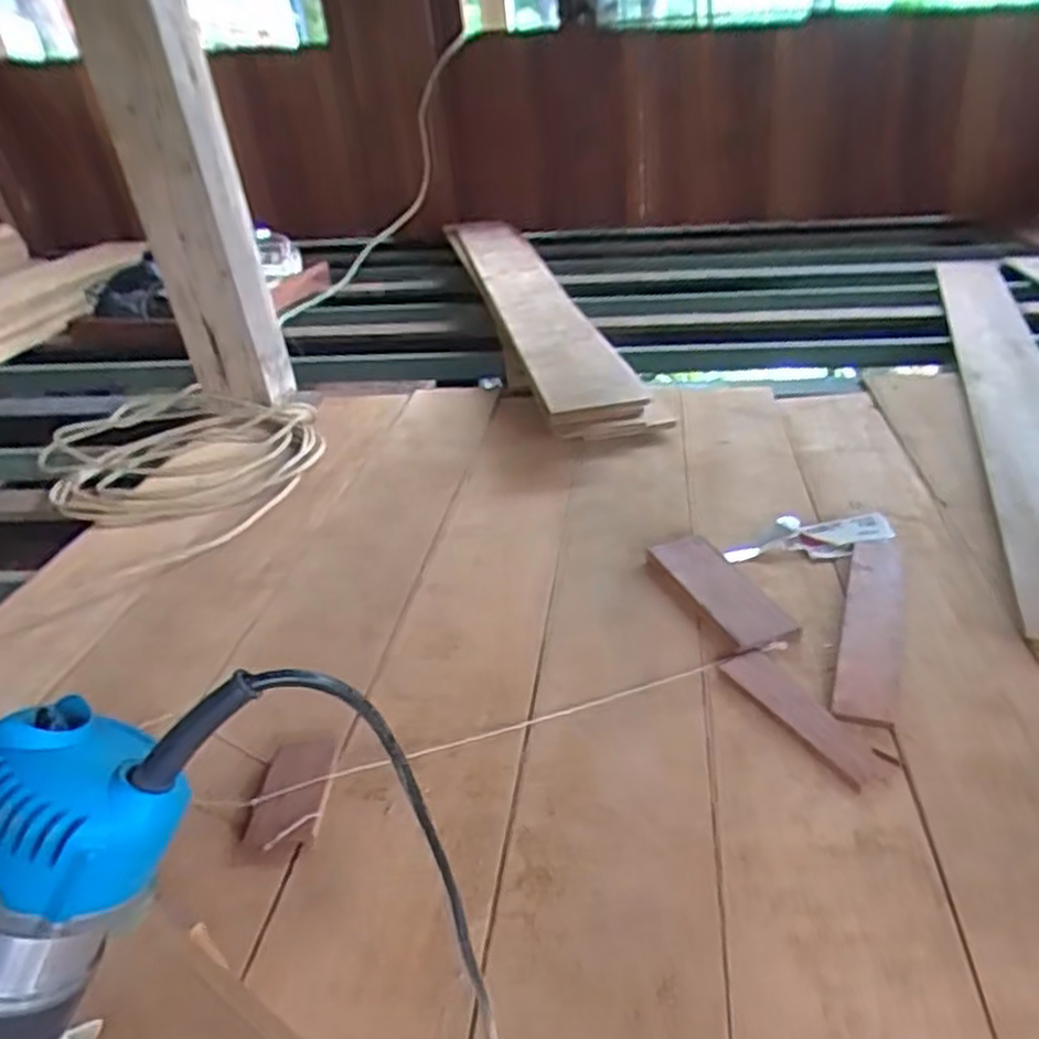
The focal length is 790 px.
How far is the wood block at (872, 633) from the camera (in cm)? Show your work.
Endpoints: (887, 540), (862, 723)
Physical size ~ 23.1 cm
Apparent size = sqrt((887 - 862)**2 + (723 - 540)**2) = 185 px
Depth = focal length * physical size / apparent size = 790 * 23.1 / 185 = 98.6 cm
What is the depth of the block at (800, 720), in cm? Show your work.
Endpoints: (736, 656), (874, 781)
Physical size ~ 20.3 cm
Apparent size = sqrt((874 - 736)**2 + (781 - 656)**2) = 186 px
Depth = focal length * physical size / apparent size = 790 * 20.3 / 186 = 86.2 cm
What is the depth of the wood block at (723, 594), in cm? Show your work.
Endpoints: (670, 540), (774, 643)
Physical size ~ 19.0 cm
Apparent size = sqrt((774 - 670)**2 + (643 - 540)**2) = 146 px
Depth = focal length * physical size / apparent size = 790 * 19.0 / 146 = 102.8 cm
